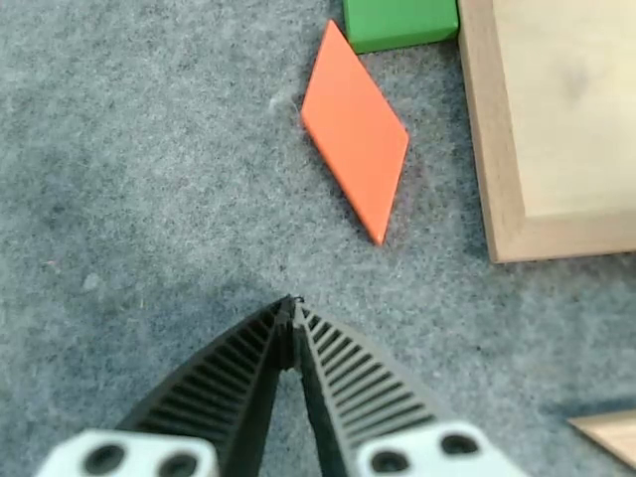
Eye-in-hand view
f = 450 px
Need depth of the green square @ x=397, y=21 from the camera. In centimeters, please. Round it. Format: JSON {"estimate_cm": 14}
If I'm looking through this camera, how far away is pixel x=177, y=50? In centimeters, please. Round it. Format: JSON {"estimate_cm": 16}
Checking: how far is pixel x=135, y=364 from my camera right now? In centimeters, please. Round it. Format: JSON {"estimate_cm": 14}
Estimate the camera's range to pixel x=100, y=420. In centimeters, please. Round it. Format: JSON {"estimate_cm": 14}
Depth reading at pixel x=176, y=411? In centimeters, please. Round it. Format: JSON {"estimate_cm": 8}
What is the distance between the camera and pixel x=184, y=145? In centimeters, please. Round it. Format: JSON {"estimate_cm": 15}
What's the depth to pixel x=21, y=229? In centimeters, please. Round it. Format: JSON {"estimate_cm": 16}
what is distance of pixel x=371, y=82 to the camera
In centimeters, please. Round it. Format: JSON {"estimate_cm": 14}
